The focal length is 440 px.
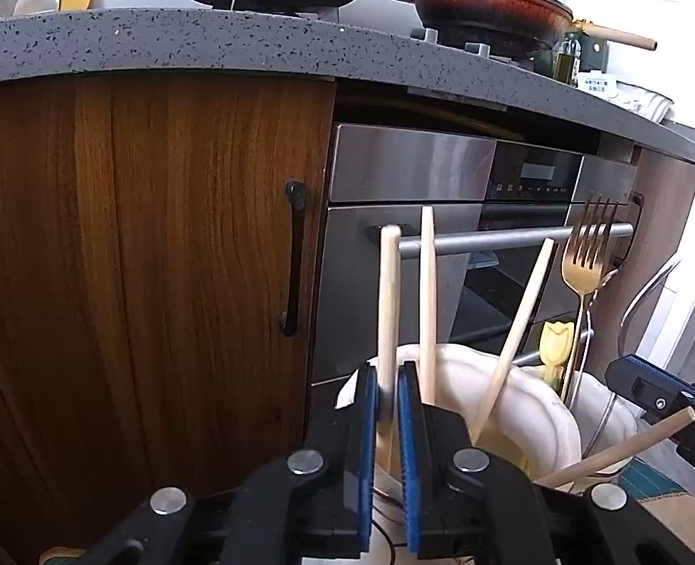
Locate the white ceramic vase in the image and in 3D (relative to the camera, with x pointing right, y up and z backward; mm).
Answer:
(530, 423), at (66, -52, -144)

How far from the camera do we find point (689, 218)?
2.882ft

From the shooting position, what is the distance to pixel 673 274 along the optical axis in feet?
3.101

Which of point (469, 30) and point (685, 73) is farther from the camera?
point (685, 73)

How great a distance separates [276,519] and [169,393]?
0.383 meters

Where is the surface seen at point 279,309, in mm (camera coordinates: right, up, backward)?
(-66, -26, -421)

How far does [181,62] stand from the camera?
25.6cm

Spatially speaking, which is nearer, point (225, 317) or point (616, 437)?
point (616, 437)

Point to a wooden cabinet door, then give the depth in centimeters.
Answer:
[103, 267], 32.0 centimeters

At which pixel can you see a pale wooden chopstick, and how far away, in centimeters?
(388,295), 13.8 centimeters

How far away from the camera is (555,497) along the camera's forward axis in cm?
6.9

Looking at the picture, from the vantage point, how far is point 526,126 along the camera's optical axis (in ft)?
1.782

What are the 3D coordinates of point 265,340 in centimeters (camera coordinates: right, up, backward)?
(-8.2, -5.8, -43.0)

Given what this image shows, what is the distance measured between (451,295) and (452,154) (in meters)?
0.183

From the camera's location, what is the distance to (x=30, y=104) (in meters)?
0.235

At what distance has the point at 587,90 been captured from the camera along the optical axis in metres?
0.761

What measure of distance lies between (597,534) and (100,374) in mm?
409

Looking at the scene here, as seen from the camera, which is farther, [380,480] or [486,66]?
[486,66]

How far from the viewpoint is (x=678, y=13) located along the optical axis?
0.751 metres

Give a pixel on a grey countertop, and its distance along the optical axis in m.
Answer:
(139, 46), 0.237 m

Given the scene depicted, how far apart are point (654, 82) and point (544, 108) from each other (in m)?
0.831
